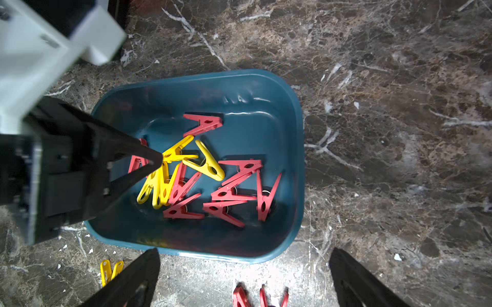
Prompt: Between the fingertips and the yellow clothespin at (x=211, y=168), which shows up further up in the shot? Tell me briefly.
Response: In the shot, the yellow clothespin at (x=211, y=168) appears further up.

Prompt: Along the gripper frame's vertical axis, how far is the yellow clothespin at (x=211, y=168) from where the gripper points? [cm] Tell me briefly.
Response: You'd move 2.4cm down.

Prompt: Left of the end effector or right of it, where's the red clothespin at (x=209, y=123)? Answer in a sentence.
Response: In this image, the red clothespin at (x=209, y=123) sits on the gripper's left.

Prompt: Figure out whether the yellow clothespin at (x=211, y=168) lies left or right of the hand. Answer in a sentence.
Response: In the photo, the yellow clothespin at (x=211, y=168) is found to the left of the gripper.

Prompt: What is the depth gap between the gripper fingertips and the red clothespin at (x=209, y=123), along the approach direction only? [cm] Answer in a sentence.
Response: The approach depth from the fingertips to the red clothespin at (x=209, y=123) is about 16.2cm.

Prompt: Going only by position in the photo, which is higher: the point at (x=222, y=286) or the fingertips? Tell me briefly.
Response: The fingertips are higher in the photo.

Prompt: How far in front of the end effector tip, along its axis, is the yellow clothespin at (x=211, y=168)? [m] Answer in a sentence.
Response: Along the tool axis, the yellow clothespin at (x=211, y=168) sits beyond the tool tip by 0.130m.

